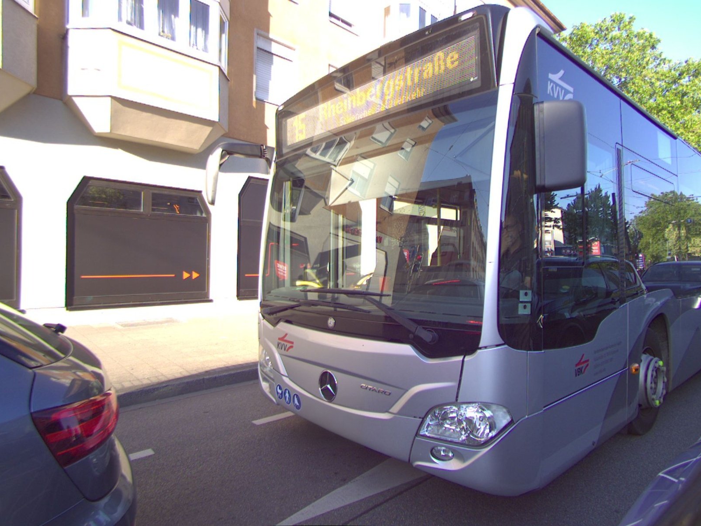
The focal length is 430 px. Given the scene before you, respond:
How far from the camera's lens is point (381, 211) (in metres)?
5.12

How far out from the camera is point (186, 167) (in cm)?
938

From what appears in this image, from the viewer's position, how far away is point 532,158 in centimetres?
241

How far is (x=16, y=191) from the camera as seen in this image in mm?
7271

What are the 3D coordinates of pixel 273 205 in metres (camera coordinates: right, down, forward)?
(-0.71, -0.51, 3.93)

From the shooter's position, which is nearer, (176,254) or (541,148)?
(541,148)

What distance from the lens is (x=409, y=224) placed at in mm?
3693

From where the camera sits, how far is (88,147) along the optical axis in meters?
7.98

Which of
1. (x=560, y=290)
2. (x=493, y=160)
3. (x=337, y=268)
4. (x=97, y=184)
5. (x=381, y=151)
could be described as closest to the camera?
(x=493, y=160)

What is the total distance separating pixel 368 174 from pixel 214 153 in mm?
1452

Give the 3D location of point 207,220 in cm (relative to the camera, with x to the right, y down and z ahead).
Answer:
(-330, -95, 983)

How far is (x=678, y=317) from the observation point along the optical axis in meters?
4.43

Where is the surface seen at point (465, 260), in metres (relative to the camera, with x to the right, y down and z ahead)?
(0.65, -0.01, 2.54)

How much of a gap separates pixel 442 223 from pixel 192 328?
17.5 ft

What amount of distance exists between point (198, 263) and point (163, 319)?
1503 mm

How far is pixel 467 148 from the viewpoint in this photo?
2690mm

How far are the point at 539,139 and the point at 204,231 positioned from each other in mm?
8575

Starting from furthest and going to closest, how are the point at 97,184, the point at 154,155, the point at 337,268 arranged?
the point at 154,155, the point at 97,184, the point at 337,268

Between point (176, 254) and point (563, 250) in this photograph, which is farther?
point (176, 254)

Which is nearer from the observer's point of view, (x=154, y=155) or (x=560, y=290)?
(x=560, y=290)

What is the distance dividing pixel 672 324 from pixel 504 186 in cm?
314

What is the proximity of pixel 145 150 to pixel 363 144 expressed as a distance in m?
7.19

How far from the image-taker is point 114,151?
833cm
